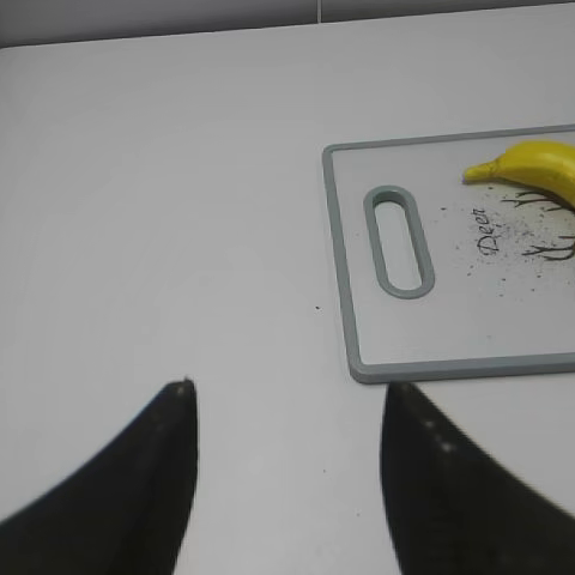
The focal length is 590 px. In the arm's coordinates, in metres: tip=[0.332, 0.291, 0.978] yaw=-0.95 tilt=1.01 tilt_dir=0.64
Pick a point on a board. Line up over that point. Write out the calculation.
Board: at (491, 359)
Going straight down, the gripper lands: below the image
Error right in the image ≈ 0.124 m
Error up in the image ≈ 0.135 m
Image right, in the arm's axes = (cos(yaw), sin(yaw)) = (cos(-0.95), sin(-0.95)) = (0.582, -0.813)
Image up, in the arm's axes = (-sin(yaw), cos(yaw)) = (0.813, 0.582)
Move = error right × image right + error up × image up = 0.124 × (0.582, -0.813) + 0.135 × (0.813, 0.582) = (0.182, -0.022) m
New position = tip + move = (0.332, 0.291) + (0.182, -0.022) = (0.514, 0.269) m
Distance to move = √(0.182² + (-0.022)²) = 0.183 m
Lined up to begin with (within 0.02 m)? 0.183 ≥ 0.02, so no
